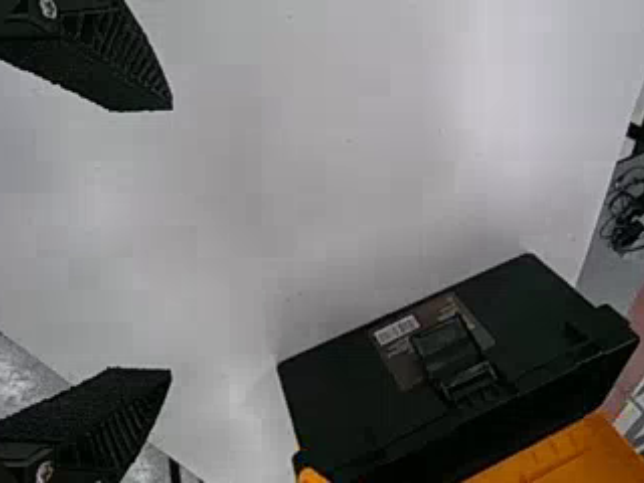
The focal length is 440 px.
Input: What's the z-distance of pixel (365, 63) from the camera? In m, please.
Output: around 0.30 m
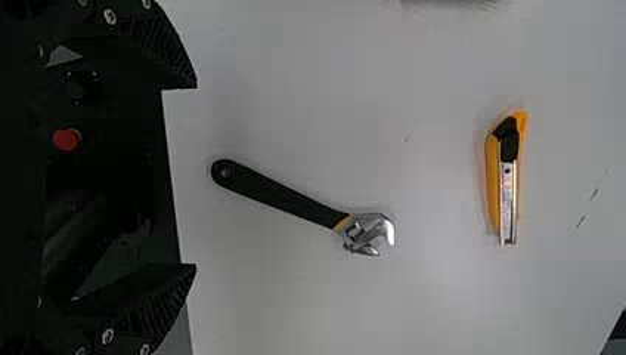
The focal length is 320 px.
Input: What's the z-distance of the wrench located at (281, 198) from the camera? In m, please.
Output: around 0.29 m
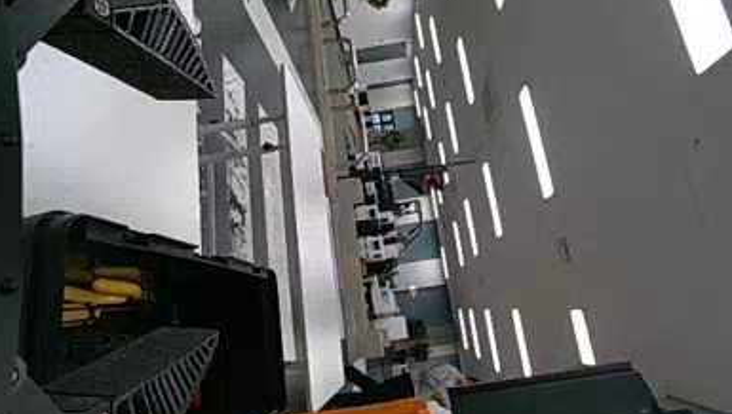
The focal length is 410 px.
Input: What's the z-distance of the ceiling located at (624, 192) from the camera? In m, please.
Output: around 2.92 m
